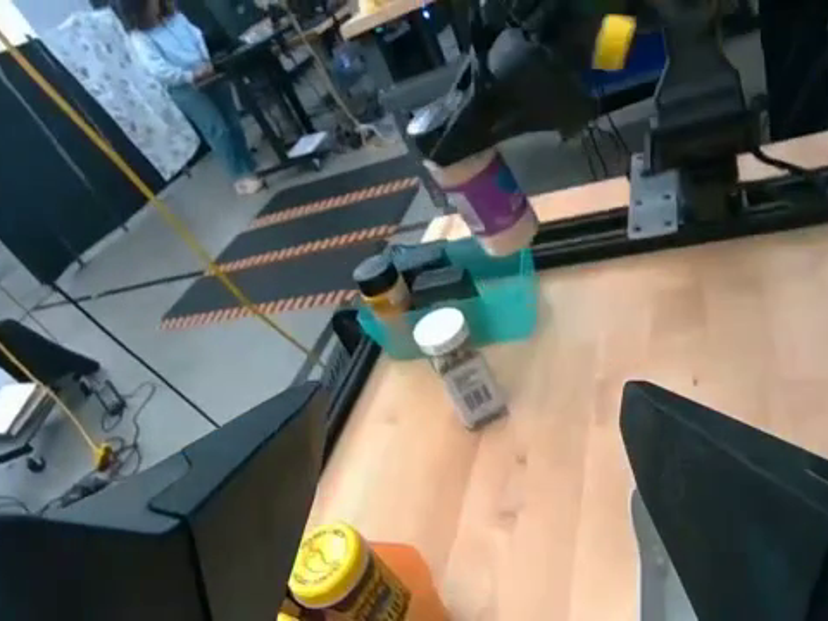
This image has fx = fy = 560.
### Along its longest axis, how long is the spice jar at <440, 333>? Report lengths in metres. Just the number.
0.110

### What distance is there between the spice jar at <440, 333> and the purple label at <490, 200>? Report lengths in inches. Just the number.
4.8

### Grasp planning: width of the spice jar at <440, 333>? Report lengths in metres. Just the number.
0.037

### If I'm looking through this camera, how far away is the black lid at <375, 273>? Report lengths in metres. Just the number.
0.573

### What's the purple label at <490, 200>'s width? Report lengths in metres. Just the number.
0.044

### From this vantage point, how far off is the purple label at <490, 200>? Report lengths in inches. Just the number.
15.3

